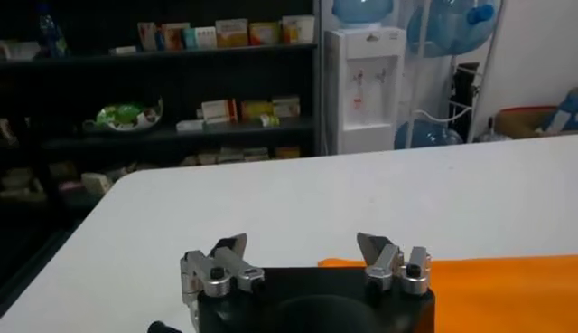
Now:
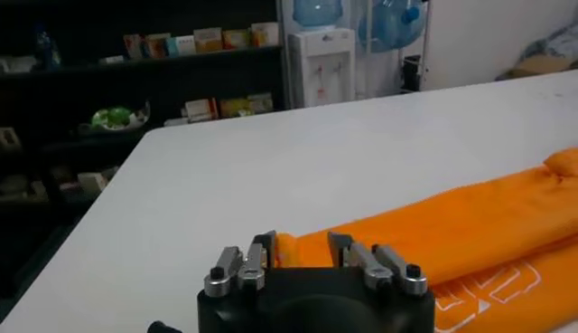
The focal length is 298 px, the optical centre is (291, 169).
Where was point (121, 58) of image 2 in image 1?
[133, 49]
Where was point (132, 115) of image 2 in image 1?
[141, 115]
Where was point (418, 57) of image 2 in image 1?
[476, 65]
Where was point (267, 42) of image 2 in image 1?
[300, 38]
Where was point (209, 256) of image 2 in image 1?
out of view
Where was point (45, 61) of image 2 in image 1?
[50, 49]
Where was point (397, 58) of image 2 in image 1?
[450, 64]
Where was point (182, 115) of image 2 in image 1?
[198, 117]
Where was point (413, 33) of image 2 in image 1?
[478, 36]
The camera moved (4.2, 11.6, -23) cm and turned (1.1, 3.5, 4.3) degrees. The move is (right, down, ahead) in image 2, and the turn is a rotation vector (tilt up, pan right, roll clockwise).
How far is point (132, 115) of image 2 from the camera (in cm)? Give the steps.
Match in image 1: (141, 115)
Lens distortion: small
Corrected for the turn = (141, 115) rotated by (-1.1, -3.5, -4.3) degrees = (114, 132)
Parallax in x = 114 - 132 = -18 px
Pixels from centre = 114 - 291 = -177 px
Depth = (focal length · move right - pixels from centre · move ahead) / parallax = (298 · 4.2 - (-177) · (-23)) / (-18) = (1251.6 - 4071) / (-18) = -2819.4 / (-18) = 156.6 cm
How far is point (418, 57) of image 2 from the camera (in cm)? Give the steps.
Match in image 1: (476, 65)
Lens distortion: small
Corrected for the turn = (476, 65) rotated by (-1.1, -3.5, -4.3) degrees = (443, 62)
Parallax in x = 443 - 418 = 25 px
Pixels from centre = 443 - 291 = 152 px
Depth = (focal length · move right - pixels from centre · move ahead) / parallax = (298 · 4.2 - 152 · (-23)) / 25 = (1251.6 - (-3496)) / 25 = 4747.6 / 25 = 189.9 cm
